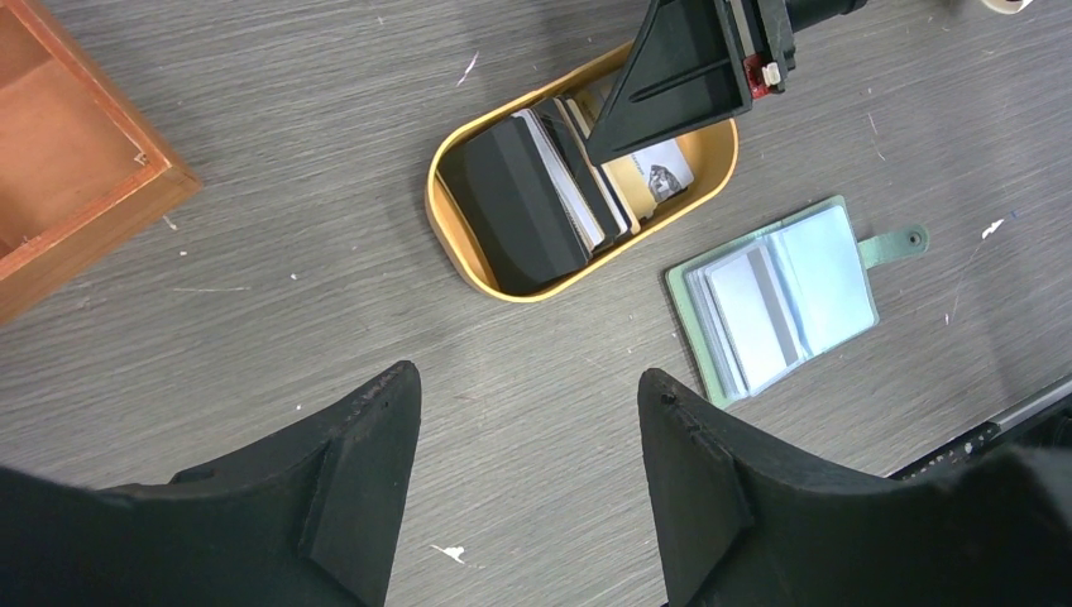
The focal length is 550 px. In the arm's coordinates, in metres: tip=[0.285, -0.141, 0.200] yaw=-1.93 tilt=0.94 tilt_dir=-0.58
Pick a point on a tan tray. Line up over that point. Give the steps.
Tan tray: pixel (708, 144)
Spot straight below the gripper: (443, 346)
Offset right in the image ≈ 0.158 m
Offset up in the image ≈ 0.126 m
Image right, in the arm's axes = (cos(yaw), sin(yaw)) = (cos(-1.93), sin(-1.93)) = (-0.352, -0.936)
Image up, in the arm's axes = (-sin(yaw), cos(yaw)) = (0.936, -0.352)
Move = offset right × image right + offset up × image up = 0.158 × (-0.352, -0.936) + 0.126 × (0.936, -0.352) = (0.062, -0.192) m
Target = tip + move = (0.285, -0.141) + (0.062, -0.192) = (0.347, -0.333) m
Length of the move = √(0.062² + (-0.192)²) = 0.202 m
Lined up before the move (within 0.02 m)? 0.202 ≥ 0.02, so no
